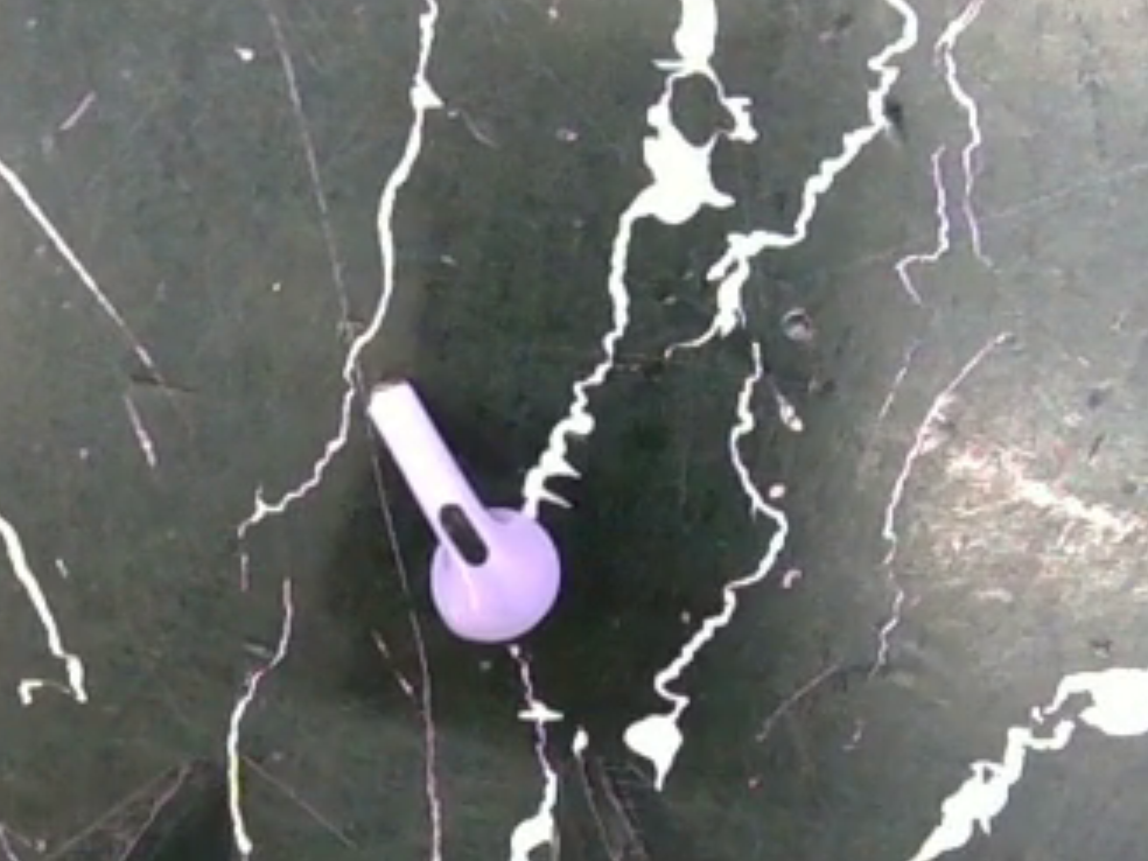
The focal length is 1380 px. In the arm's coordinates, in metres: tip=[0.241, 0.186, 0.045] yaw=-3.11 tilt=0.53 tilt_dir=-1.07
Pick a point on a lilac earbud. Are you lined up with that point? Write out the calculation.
Lilac earbud: at (498, 572)
Spot straight below the gripper: (459, 659)
Gap right in the image ≈ 0.008 m
Gap up in the image ≈ 0.018 m
Image right, in the arm's axes = (cos(yaw), sin(yaw)) = (cos(-3.11), sin(-3.11)) = (-1.000, -0.032)
Image up, in the arm's axes = (-sin(yaw), cos(yaw)) = (0.032, -1.000)
Move = gap right * image right + gap up * image up = 0.008 * (-1.000, -0.032) + 0.018 * (0.032, -1.000) = (-0.007, -0.018) m
Goal = tip + move = (0.241, 0.186) + (-0.007, -0.018) = (0.234, 0.168) m
Distance to move = sqrt((-0.007)^2 + (-0.018)^2) = 0.019 m
Lined up (within 0.02 m)? 0.019 < 0.02, so yes
